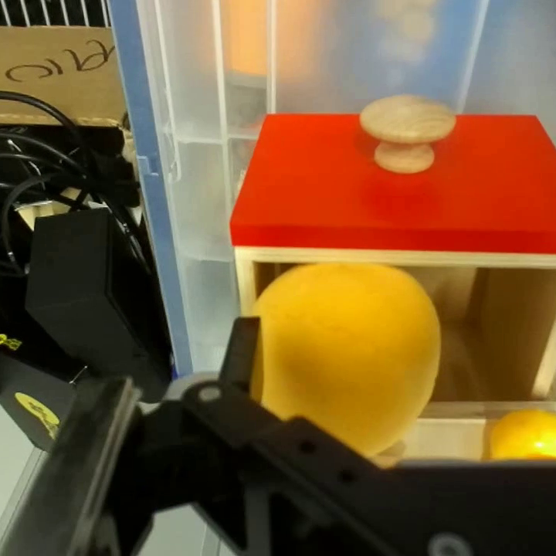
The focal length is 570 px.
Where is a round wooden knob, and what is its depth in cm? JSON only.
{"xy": [408, 120], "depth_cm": 18.9}
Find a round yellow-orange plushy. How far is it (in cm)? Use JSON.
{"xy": [350, 334], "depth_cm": 17.4}
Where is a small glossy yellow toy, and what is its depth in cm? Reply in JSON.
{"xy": [532, 433], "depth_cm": 19.0}
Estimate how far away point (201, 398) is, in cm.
11.1
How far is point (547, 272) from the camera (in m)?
0.20
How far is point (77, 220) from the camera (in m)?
0.44
